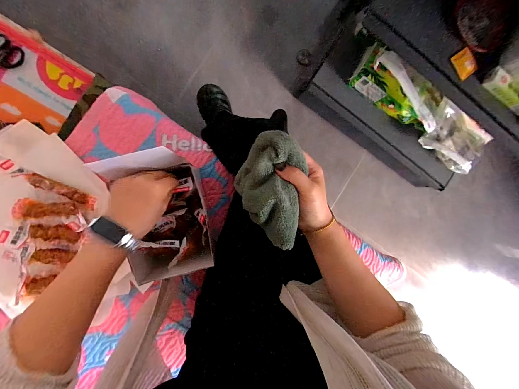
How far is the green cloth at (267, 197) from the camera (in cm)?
29.1
